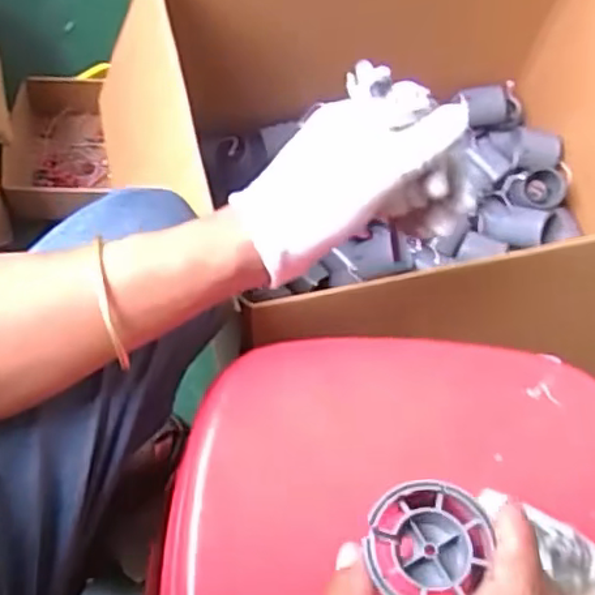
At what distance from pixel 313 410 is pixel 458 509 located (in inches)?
5.65

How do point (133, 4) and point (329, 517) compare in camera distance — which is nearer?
point (329, 517)

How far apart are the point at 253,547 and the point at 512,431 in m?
0.17

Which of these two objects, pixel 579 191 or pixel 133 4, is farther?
pixel 579 191

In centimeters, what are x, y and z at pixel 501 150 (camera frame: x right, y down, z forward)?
(26.1, -19.0, 99.0)

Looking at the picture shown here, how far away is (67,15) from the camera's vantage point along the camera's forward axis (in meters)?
1.15

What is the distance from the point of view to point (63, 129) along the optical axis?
1.06m

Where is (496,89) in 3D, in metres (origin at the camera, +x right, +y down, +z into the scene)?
(0.258, -0.273, 1.003)

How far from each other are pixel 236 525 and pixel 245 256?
0.15m

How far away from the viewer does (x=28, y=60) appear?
4.020 feet

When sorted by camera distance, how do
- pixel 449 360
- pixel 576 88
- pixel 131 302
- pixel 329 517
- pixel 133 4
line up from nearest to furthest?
pixel 131 302
pixel 329 517
pixel 449 360
pixel 133 4
pixel 576 88

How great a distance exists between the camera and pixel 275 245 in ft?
1.24

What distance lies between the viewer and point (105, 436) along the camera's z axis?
1.417 ft

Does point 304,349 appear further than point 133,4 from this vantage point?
No

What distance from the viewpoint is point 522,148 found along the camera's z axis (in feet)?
3.27

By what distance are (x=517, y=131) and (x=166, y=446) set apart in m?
0.61

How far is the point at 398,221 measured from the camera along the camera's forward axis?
43.9cm

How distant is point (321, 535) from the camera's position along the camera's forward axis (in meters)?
0.42

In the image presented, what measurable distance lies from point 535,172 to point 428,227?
0.60 metres

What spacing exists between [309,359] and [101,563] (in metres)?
0.46

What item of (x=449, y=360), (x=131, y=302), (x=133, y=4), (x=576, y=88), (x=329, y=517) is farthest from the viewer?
(x=576, y=88)

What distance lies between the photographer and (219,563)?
40.3cm

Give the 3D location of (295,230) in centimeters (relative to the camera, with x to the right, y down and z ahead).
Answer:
(-0.1, -3.4, 37.5)
